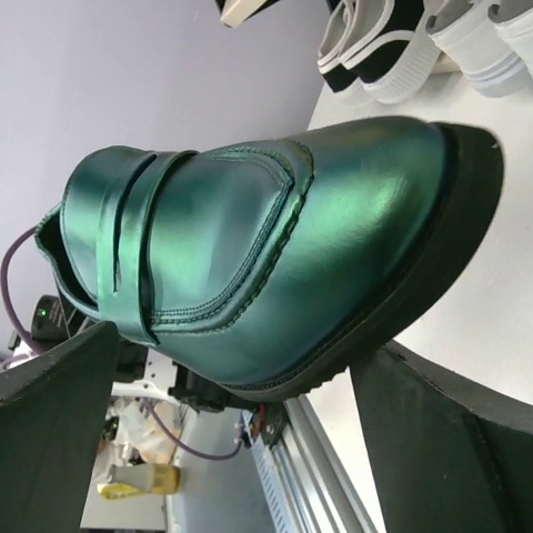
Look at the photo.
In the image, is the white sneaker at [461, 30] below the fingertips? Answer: no
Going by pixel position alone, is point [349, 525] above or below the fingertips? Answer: below
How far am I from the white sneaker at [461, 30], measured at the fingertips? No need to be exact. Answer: 30 cm
